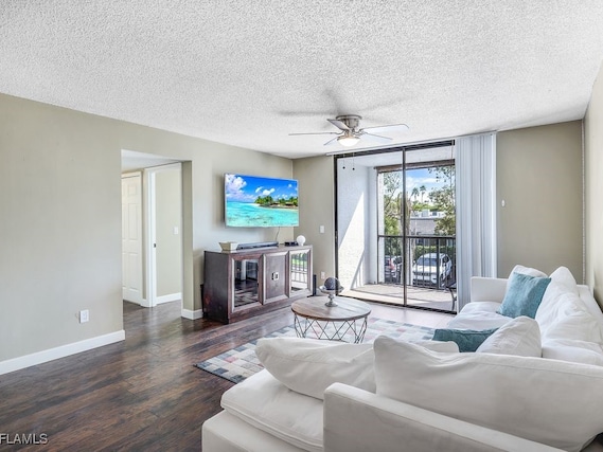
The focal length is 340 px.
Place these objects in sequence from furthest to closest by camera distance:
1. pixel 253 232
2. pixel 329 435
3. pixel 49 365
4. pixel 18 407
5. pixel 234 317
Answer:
1. pixel 253 232
2. pixel 234 317
3. pixel 49 365
4. pixel 18 407
5. pixel 329 435

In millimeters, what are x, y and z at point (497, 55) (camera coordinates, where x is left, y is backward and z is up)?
(-1268, -2146, 1102)

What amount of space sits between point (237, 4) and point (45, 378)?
10.3 ft

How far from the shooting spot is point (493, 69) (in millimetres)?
2344

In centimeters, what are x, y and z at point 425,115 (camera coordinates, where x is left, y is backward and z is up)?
(-128, -345, 113)

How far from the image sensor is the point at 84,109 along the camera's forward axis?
3334 mm

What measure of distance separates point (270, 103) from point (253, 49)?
973 millimetres

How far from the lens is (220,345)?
345 cm

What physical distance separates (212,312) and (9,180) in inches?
96.7

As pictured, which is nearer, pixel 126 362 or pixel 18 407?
pixel 18 407

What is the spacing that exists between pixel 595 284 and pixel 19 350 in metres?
4.87

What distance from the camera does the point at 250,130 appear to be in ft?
13.3

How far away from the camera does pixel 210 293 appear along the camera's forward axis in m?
4.41

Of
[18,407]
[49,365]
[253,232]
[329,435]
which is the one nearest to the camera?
[329,435]

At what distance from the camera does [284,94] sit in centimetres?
287

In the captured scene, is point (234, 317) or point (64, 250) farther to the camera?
point (234, 317)

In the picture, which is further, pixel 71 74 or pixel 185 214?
pixel 185 214

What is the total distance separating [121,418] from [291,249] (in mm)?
3084

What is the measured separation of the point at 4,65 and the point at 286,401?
287 centimetres

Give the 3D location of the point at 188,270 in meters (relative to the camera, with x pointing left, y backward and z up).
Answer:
(1.48, -4.52, -0.59)

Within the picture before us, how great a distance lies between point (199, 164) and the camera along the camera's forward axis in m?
4.53

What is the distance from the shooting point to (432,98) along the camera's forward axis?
295 centimetres

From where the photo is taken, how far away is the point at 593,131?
2673mm
